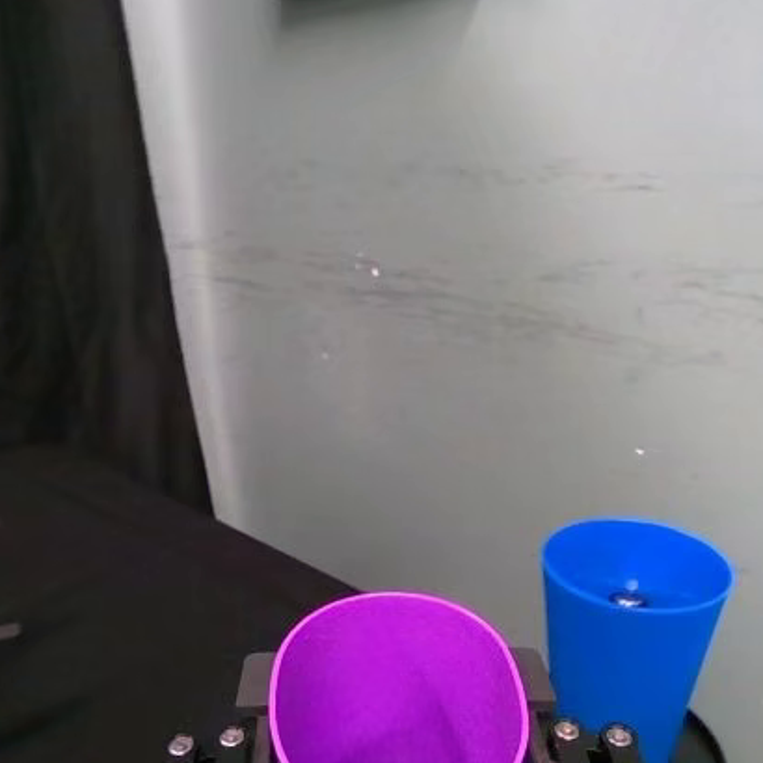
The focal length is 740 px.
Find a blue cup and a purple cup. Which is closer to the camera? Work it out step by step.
Blue cup: at (633, 633), depth ≈ 22.6 cm
Purple cup: at (395, 719), depth ≈ 17.0 cm
Compare the depths: 17.0 < 22.6
Closer to the camera: purple cup
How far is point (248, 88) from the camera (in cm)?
87.7
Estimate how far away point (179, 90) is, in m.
0.94
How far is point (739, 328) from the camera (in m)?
0.59
